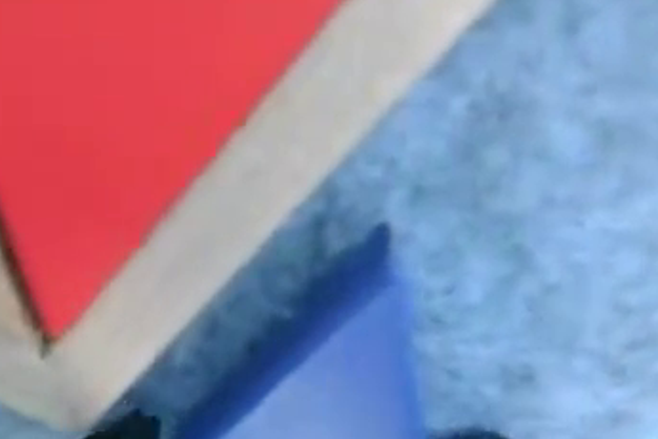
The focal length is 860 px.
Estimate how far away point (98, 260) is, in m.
0.08
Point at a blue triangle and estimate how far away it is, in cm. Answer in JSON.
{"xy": [309, 434], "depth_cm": 9.9}
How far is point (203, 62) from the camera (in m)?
0.07
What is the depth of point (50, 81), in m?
0.07
